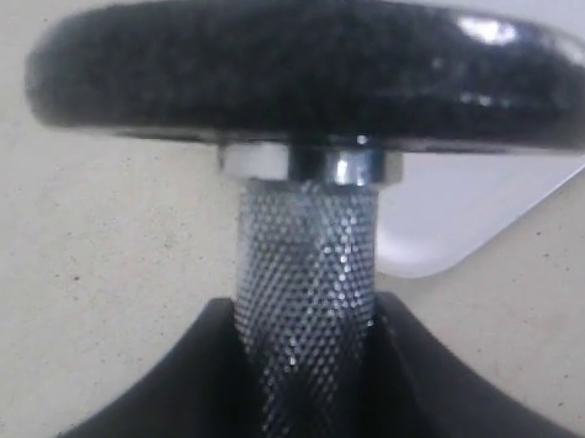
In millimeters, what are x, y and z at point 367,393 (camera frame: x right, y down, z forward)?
(13, 30, 105)

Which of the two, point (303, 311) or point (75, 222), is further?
point (75, 222)

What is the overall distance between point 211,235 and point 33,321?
84 mm

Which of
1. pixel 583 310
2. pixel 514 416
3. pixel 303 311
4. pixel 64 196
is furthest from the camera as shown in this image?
pixel 64 196

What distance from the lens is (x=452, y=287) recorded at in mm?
245

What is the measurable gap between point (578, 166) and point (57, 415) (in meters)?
0.24

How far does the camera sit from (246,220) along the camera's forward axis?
0.10m

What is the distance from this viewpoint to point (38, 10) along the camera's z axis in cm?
35.3

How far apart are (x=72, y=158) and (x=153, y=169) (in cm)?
4.4

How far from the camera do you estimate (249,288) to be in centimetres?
10.2

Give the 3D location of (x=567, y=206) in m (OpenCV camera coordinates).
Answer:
(0.112, -0.005, 0.249)

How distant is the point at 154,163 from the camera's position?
0.964 feet

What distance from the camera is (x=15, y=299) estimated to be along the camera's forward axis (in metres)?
0.27

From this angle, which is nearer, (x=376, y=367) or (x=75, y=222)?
(x=376, y=367)

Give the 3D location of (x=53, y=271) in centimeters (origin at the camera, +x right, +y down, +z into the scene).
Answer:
(-10.7, 2.3, 27.5)

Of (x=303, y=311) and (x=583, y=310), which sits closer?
(x=303, y=311)

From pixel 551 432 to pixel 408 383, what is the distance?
1.9 cm

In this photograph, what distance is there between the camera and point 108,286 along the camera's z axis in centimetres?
26.8

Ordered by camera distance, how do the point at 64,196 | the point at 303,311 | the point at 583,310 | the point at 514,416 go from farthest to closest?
the point at 64,196, the point at 583,310, the point at 303,311, the point at 514,416

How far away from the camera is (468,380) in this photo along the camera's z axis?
8.6 centimetres

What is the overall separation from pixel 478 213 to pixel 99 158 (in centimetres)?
18.2

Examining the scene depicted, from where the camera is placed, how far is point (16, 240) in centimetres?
28.5
